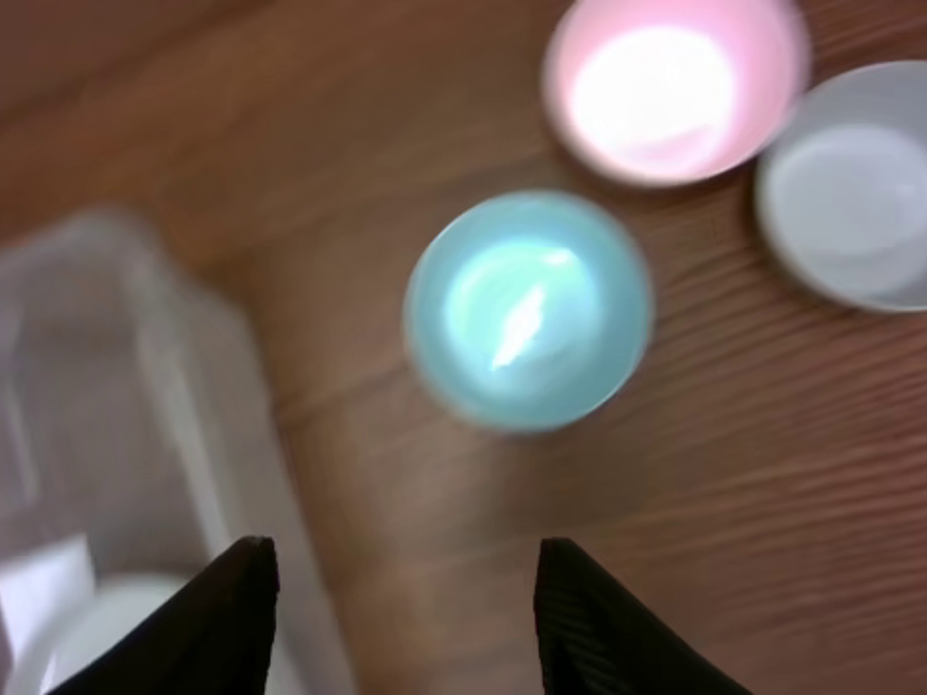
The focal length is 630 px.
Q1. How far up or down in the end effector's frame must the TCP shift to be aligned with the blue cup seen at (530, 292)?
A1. down: 5.1 cm

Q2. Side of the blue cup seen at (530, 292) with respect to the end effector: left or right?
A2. right

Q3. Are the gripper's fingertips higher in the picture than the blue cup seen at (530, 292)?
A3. no

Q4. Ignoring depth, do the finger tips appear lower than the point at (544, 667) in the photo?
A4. no

